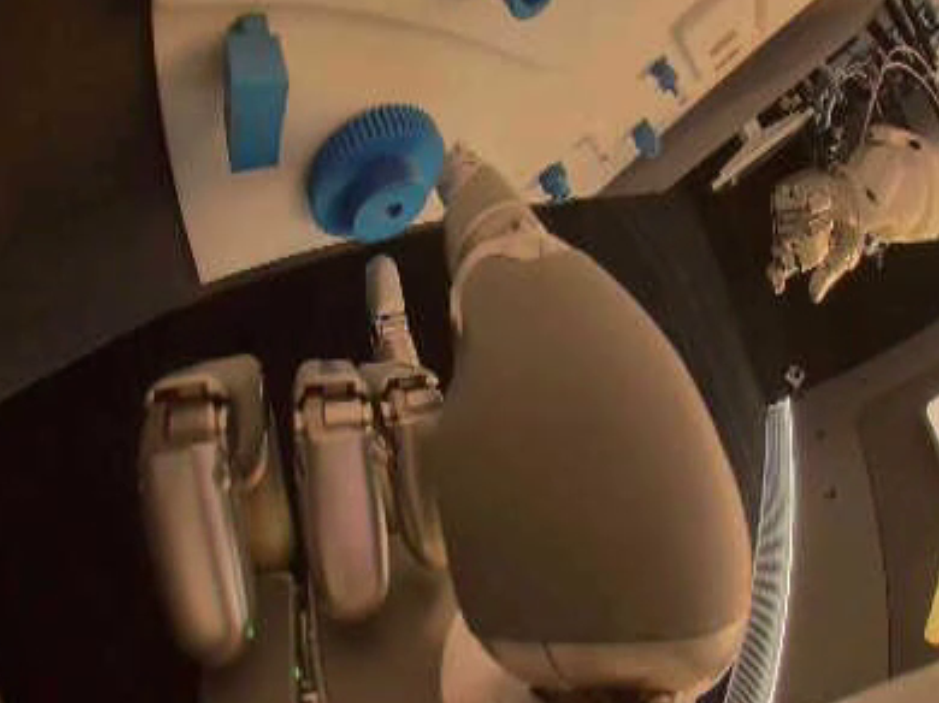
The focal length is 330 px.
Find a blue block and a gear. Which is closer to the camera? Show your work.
Blue block: at (256, 90), depth ≈ 5.1 cm
Gear: at (374, 174), depth ≈ 11.0 cm
Depths: 5.1 < 11.0
Answer: blue block
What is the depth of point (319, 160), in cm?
10.5
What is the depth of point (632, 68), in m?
0.159
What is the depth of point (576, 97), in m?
0.164
